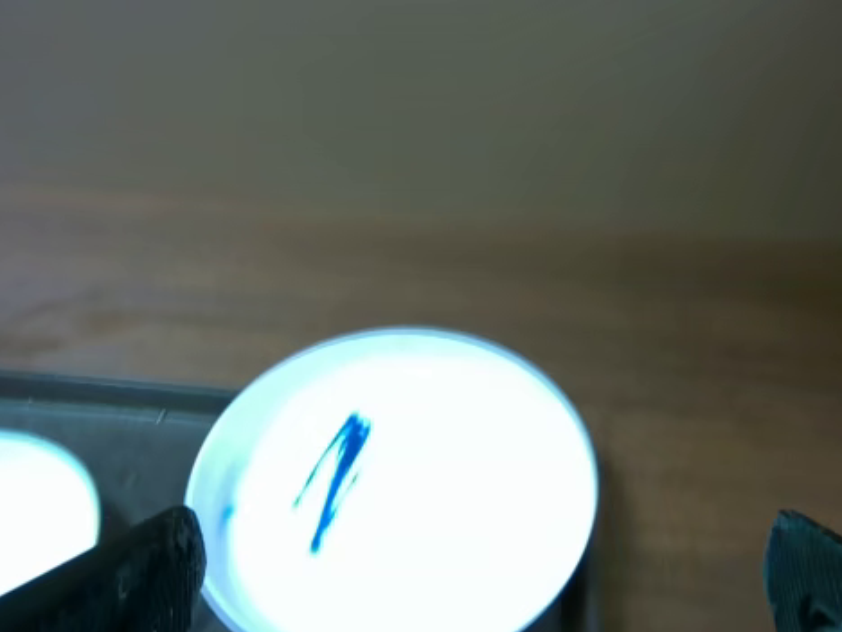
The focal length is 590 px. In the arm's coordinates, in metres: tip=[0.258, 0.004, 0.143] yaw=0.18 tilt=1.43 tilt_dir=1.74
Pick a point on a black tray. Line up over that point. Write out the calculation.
Black tray: at (132, 425)
Spot straight below the gripper: below the image
Error right in the image ≈ -0.190 m
Error up in the image ≈ 0.179 m
Image right, in the arm's axes = (cos(yaw), sin(yaw)) = (cos(0.18), sin(0.18)) = (0.984, 0.179)
Image up, in the arm's axes = (-sin(yaw), cos(yaw)) = (-0.179, 0.984)
Move = error right × image right + error up × image up = -0.190 × (0.984, 0.179) + 0.179 × (-0.179, 0.984) = (-0.219, 0.142) m
New position = tip + move = (0.258, 0.004) + (-0.219, 0.142) = (0.039, 0.146) m
Distance to move = √((-0.219)² + 0.142²) = 0.261 m
Lined up before moving (within 0.02 m)? 0.261 ≥ 0.02, so no
